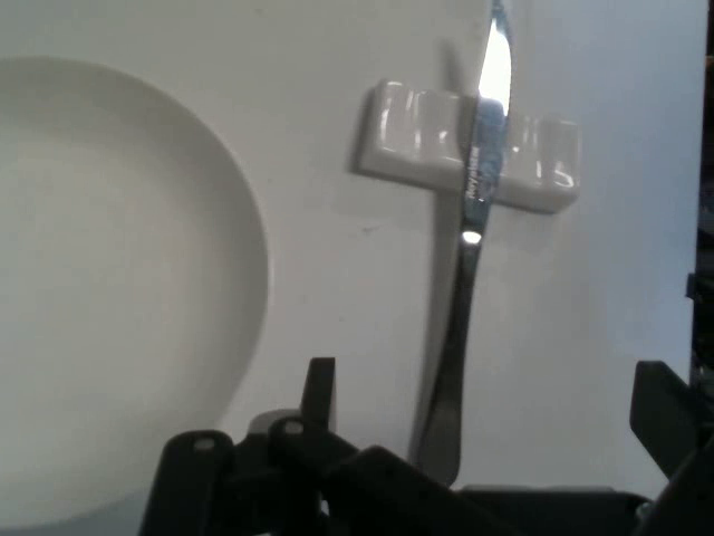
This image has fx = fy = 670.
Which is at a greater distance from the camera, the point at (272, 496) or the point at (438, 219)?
The point at (438, 219).
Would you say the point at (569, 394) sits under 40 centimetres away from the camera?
Yes.
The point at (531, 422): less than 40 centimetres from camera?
Yes.
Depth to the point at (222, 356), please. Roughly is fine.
27 centimetres.
